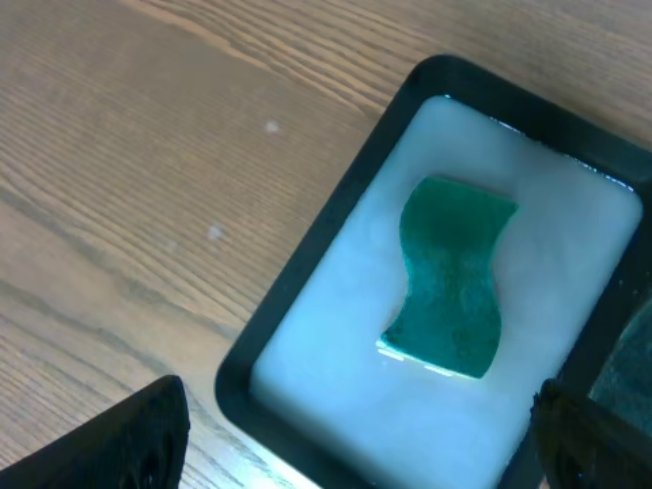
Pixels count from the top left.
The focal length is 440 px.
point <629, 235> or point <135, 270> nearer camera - Point <629, 235>
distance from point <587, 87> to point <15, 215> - 445 mm
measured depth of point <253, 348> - 289 mm
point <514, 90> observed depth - 274 mm
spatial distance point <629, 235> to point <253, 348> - 257 mm
